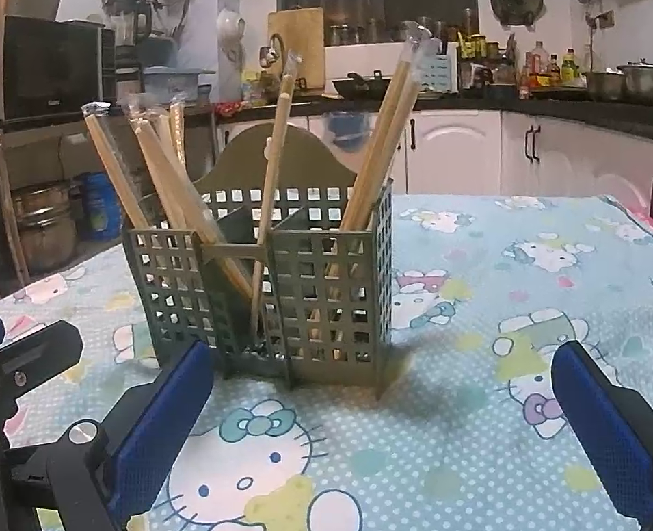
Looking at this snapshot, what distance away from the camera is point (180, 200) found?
0.227 meters

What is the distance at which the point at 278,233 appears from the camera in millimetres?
232

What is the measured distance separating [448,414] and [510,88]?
190.3cm

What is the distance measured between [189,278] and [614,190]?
791 millimetres

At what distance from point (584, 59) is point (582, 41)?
0.625 feet

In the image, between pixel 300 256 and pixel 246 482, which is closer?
pixel 246 482

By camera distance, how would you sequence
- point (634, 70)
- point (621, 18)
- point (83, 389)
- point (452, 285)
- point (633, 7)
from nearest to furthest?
point (83, 389) < point (452, 285) < point (634, 70) < point (633, 7) < point (621, 18)

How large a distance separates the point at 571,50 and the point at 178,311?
7.191 ft

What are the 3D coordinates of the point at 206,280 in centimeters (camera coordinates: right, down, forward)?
(-7.6, 1.0, 25.9)

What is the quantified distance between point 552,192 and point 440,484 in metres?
1.112

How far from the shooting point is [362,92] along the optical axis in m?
1.661

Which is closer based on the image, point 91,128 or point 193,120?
point 91,128

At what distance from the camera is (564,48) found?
1.766 metres

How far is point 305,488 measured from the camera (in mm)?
189

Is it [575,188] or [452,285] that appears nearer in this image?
[452,285]

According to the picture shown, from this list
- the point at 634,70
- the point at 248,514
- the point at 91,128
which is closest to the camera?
the point at 248,514

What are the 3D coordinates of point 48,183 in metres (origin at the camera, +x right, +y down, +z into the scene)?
(-0.774, -0.202, 0.958)

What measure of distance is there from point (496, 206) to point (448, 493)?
532mm

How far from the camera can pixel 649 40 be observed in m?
1.052

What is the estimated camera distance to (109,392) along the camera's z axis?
10.43 inches

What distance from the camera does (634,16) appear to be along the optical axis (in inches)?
43.67

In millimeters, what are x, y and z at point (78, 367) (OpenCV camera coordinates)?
(-203, 85, 292)

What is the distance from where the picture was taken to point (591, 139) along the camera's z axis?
0.761 m
